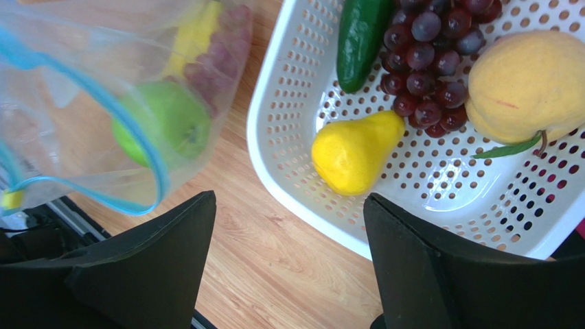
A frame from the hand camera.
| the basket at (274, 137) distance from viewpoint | 27.6 centimetres |
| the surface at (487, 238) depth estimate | 23.2 centimetres |
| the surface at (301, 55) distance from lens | 26.8 centimetres |
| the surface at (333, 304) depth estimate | 34.9 centimetres |
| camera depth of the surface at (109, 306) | 6.4 centimetres |
